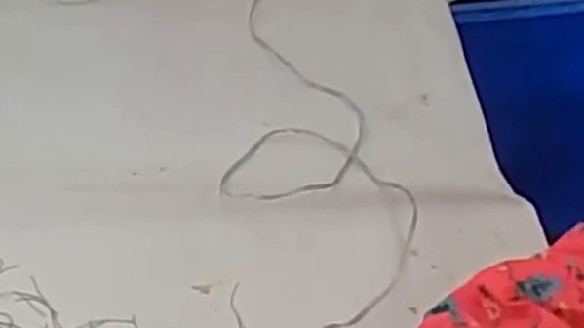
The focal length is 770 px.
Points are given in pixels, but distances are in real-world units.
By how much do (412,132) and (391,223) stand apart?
3.41 inches

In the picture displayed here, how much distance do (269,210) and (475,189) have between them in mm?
135

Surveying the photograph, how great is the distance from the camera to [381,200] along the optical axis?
1.622 feet

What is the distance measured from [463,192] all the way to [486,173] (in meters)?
0.023

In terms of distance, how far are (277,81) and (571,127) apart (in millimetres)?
840

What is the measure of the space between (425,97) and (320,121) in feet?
0.280

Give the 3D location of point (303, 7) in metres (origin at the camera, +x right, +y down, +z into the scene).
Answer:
(0.009, -0.135, 0.674)

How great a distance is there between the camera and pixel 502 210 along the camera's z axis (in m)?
0.502

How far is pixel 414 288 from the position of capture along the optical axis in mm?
462

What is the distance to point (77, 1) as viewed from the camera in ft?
2.296

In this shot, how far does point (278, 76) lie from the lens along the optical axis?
1.961 feet

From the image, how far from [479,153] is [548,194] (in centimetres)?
86.4

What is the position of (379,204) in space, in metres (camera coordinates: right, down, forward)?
(0.054, 0.026, 0.494)

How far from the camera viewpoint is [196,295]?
0.450 metres

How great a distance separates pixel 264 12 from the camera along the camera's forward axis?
66.5cm

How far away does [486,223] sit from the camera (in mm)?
495

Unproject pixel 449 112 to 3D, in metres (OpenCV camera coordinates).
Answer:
(0.111, -0.036, 0.567)

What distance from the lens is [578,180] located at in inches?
52.93
